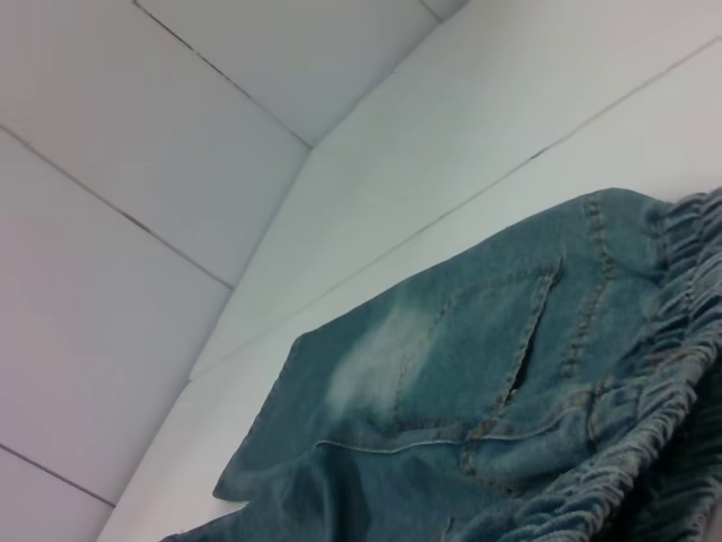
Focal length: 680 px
1. Out of the surface at 248,193 and the surface at 67,245, which is closer in?
The surface at 67,245
2. How far off is the surface at 240,316 from whoever took this picture?
About 103.0 cm
3. At what distance from the camera does the surface at 149,487 appear?
About 86.3 cm
4. I'd like the distance from the camera to the surface at 288,272.
About 96.5 cm
5. Between the surface at 149,487 and the surface at 67,245, how far is it?
About 38.8 cm
6. the depth at the surface at 283,197?
About 130.6 cm
7. In this image, is the surface at 393,45 over 70 cm away from the camera? (Y/N)
Y
